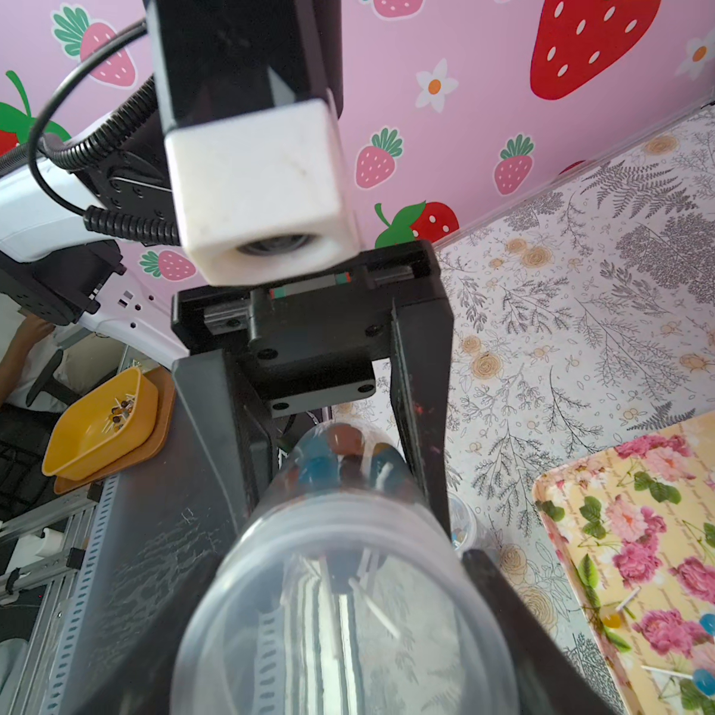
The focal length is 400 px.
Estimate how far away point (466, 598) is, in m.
0.07
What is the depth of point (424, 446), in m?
0.14
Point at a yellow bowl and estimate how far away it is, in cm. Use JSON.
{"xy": [74, 440], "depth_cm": 87.5}
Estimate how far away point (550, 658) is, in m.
0.06
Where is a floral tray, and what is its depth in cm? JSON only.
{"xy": [709, 515], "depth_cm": 34.8}
